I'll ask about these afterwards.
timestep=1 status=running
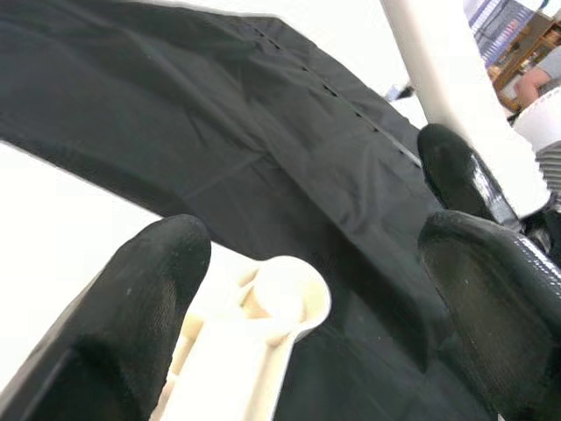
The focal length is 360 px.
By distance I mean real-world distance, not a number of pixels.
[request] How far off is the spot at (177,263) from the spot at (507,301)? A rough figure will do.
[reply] roughly 66 millimetres
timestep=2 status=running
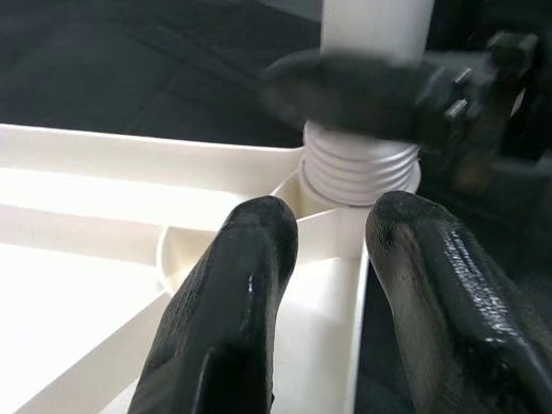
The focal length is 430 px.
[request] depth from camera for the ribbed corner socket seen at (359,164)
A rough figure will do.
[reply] Roughly 150 millimetres from the viewpoint.
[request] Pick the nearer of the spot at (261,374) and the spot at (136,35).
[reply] The spot at (261,374).
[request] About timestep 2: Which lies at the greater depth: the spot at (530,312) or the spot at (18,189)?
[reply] The spot at (18,189), I'd say.
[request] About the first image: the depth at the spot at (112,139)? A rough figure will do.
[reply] 285 millimetres.
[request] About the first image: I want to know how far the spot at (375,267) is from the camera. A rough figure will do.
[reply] Depth: 310 millimetres.
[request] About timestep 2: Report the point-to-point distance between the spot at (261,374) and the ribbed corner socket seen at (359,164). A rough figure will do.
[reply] It comes to 102 millimetres.
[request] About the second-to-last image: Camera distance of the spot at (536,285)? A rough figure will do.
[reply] Roughly 63 millimetres.
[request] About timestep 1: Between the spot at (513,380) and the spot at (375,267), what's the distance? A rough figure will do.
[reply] Around 248 millimetres, point to point.
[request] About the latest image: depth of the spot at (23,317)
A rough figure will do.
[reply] 184 millimetres from the camera.
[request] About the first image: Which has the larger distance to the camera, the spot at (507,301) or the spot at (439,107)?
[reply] The spot at (439,107) is farther.
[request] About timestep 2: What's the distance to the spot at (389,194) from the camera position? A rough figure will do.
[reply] 94 millimetres or so.
